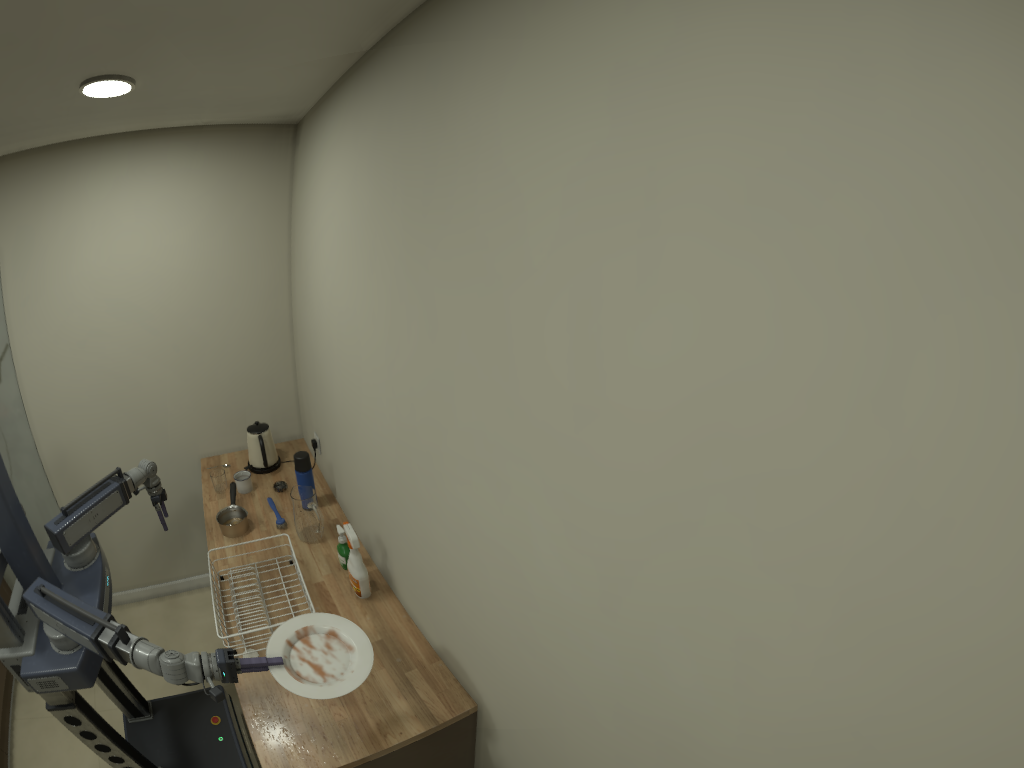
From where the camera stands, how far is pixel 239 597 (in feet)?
3.90

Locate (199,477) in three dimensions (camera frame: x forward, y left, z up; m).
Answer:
(1.958, 1.723, -0.516)

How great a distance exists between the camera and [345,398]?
138.6cm

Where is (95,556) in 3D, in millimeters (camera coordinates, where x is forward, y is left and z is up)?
(859, 1313, -544)

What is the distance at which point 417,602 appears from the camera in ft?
3.87

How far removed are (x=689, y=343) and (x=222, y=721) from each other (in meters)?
2.15

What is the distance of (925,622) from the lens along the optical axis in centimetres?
21.4

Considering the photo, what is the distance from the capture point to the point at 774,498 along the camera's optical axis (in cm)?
34.2

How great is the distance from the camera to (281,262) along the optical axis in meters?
1.93

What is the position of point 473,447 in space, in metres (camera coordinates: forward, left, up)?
(0.752, 0.067, -0.110)

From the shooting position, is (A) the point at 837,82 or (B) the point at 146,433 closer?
(A) the point at 837,82

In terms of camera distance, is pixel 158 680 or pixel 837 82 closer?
pixel 837 82

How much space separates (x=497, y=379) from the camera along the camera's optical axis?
66.2 centimetres

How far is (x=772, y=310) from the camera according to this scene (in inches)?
12.74

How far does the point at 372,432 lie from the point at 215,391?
1339mm

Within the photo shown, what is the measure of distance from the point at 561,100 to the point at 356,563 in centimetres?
135.5

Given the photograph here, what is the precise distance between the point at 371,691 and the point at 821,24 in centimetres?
153.8

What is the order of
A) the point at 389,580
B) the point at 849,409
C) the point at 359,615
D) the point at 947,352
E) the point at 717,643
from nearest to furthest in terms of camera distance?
the point at 947,352
the point at 849,409
the point at 717,643
the point at 359,615
the point at 389,580

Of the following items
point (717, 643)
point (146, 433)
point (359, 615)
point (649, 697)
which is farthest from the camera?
point (146, 433)

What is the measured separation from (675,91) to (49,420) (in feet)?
8.87

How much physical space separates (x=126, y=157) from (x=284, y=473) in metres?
1.74

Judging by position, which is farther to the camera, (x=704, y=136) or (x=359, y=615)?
(x=359, y=615)

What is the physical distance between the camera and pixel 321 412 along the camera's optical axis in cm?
175.5
